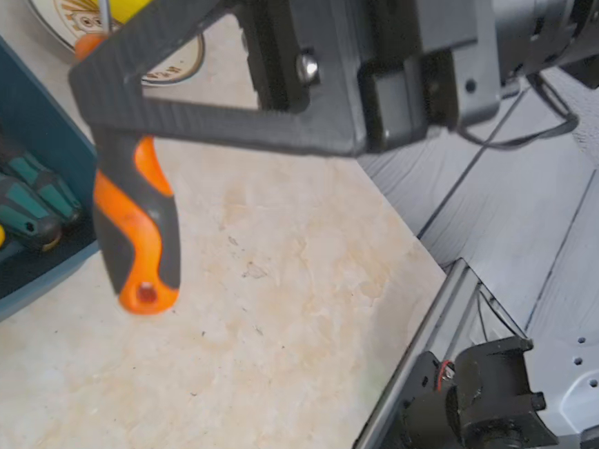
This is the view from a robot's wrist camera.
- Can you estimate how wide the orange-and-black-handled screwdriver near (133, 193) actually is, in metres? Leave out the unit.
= 0.024
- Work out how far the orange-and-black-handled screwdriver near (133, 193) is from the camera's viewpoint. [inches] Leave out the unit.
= 5.1
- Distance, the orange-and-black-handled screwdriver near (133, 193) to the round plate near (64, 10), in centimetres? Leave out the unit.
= 42.7
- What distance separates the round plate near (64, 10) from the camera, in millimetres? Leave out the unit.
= 463
